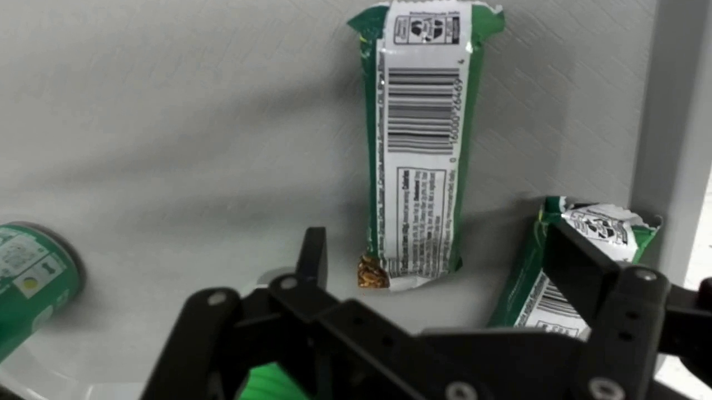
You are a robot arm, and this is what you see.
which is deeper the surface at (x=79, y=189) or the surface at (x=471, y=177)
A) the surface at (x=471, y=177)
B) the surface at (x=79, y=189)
B
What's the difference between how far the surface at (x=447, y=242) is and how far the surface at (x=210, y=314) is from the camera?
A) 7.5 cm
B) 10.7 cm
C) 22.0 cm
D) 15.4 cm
A
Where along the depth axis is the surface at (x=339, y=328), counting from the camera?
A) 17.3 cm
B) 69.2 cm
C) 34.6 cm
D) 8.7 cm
D
